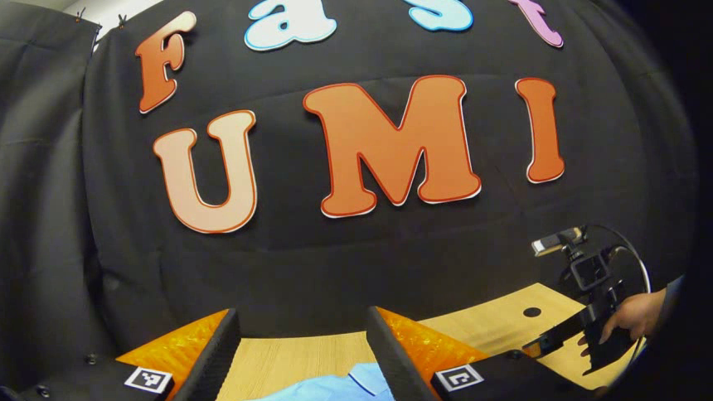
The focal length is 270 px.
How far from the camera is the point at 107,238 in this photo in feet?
1.754

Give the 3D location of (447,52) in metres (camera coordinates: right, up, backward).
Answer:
(0.247, 0.402, -0.532)

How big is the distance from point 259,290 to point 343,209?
12.65 inches

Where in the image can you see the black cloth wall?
(20, 209)

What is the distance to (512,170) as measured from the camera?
58.2cm

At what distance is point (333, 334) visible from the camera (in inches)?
25.50

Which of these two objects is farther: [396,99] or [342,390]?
[396,99]

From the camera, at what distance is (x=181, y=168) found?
0.559m

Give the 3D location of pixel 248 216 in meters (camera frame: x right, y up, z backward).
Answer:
(-0.250, -0.044, -0.576)

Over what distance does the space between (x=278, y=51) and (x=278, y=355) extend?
0.875 meters

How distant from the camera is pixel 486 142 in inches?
22.37

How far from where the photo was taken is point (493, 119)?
22.15 inches

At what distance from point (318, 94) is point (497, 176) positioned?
47.1 cm

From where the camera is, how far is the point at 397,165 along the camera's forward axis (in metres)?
0.570

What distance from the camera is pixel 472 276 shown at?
0.640 metres

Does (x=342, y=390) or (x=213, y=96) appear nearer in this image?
(x=342, y=390)

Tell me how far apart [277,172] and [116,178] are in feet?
1.830
